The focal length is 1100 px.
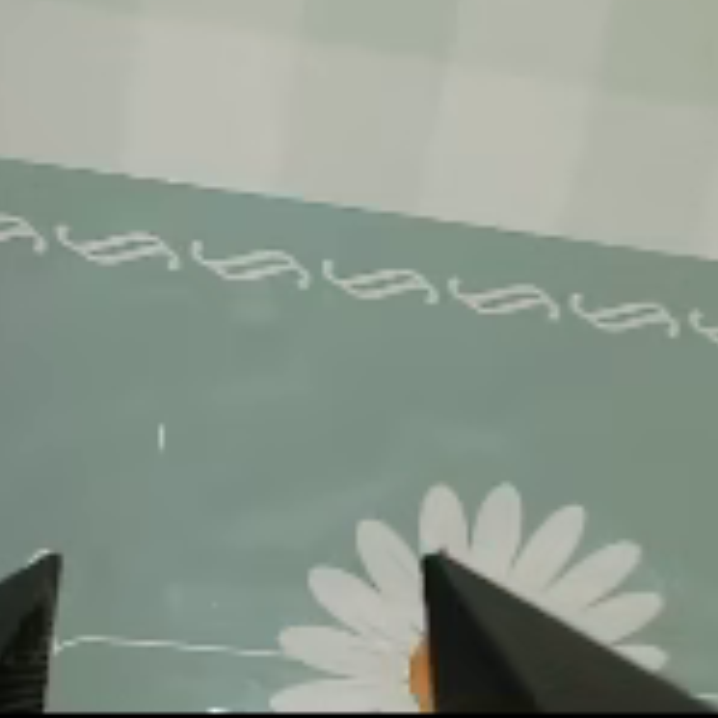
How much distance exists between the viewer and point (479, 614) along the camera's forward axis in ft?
0.554

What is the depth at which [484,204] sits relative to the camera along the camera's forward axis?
0.307 meters

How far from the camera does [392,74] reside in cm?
29.4

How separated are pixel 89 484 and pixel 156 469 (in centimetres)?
1.9

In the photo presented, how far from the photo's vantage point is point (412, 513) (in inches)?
12.75

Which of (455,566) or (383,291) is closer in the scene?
(455,566)

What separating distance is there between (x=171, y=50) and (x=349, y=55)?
0.152 ft

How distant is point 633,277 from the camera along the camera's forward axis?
0.321 meters

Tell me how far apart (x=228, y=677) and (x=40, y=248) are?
138 millimetres

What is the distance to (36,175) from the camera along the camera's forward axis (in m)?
0.280

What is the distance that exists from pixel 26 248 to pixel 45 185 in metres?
0.017

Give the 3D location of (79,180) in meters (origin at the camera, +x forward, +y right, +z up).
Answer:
(0.282, -0.073, 0.047)

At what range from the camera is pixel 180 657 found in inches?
12.63

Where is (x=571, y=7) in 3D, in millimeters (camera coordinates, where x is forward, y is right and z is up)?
(300, 55, 92)

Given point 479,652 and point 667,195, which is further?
point 667,195

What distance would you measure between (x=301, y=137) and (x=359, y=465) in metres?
0.093

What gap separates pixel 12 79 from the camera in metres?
0.274

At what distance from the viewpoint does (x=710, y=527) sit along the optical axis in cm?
34.4

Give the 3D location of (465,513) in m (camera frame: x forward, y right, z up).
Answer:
(0.327, 0.031, -0.045)

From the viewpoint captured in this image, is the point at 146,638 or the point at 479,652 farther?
the point at 146,638

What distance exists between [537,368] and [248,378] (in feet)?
0.270
